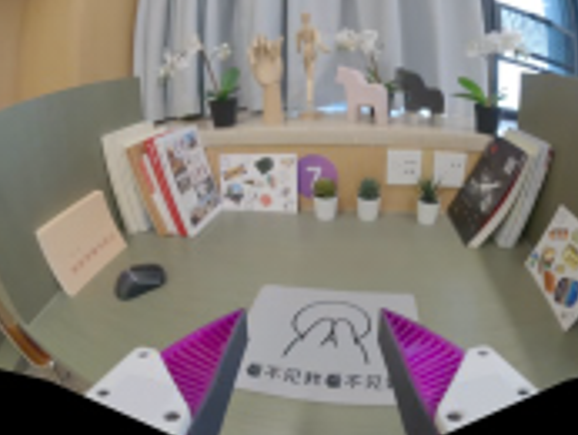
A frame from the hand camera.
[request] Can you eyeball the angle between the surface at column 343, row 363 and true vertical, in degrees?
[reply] 90
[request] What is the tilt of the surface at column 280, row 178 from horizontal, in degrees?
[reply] 80
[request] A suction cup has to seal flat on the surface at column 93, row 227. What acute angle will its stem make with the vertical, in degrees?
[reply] 78
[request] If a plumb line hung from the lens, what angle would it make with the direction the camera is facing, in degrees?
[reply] 63
